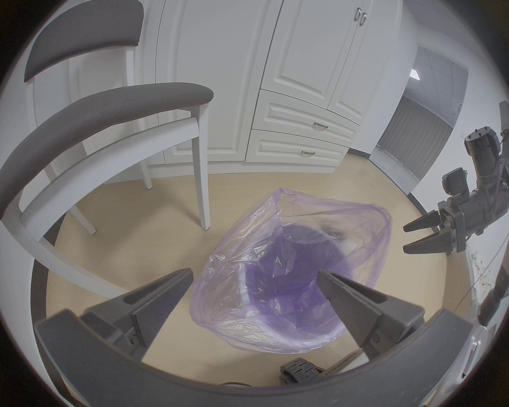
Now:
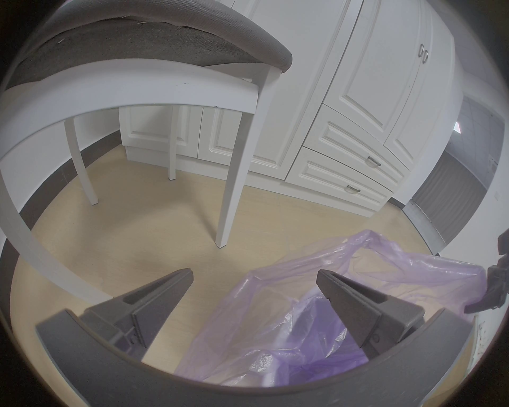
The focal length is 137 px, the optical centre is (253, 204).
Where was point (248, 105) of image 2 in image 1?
[192, 132]
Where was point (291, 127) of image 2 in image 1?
[237, 116]
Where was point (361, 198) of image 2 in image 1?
[318, 159]
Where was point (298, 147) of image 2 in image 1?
[248, 131]
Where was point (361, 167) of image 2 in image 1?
[310, 133]
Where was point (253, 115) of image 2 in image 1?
[198, 137]
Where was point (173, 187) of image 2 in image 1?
[153, 195]
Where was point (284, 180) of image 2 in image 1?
[245, 160]
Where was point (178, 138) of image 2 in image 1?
hidden
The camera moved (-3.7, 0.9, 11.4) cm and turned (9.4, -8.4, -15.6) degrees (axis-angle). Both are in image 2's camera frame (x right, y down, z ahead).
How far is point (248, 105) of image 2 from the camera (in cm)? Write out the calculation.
In image 1: (192, 132)
Lens distortion: too large to triangulate
Depth ≈ 15.0 cm
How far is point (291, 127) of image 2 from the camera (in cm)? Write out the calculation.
In image 1: (237, 116)
Lens distortion: too large to triangulate
Depth ≈ 46.7 cm
